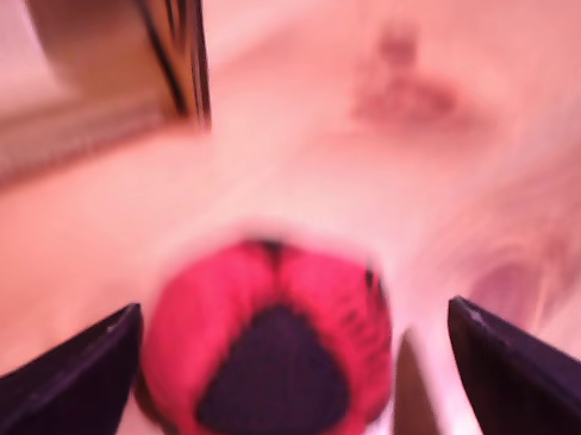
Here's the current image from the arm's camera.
Tell me if the spot at pixel <220, 71> is nearer to the camera than 30 centimeters. Yes or no?

Yes.

Guess how far the spot at pixel <82, 87> is from the lens.

15.5 centimeters.

The spot at pixel <135, 62> and the spot at pixel <127, 297>: which is further from the camera?

The spot at pixel <135, 62>.

how far away is the spot at pixel <495, 270> from the camera in this shot

14.4 centimeters.

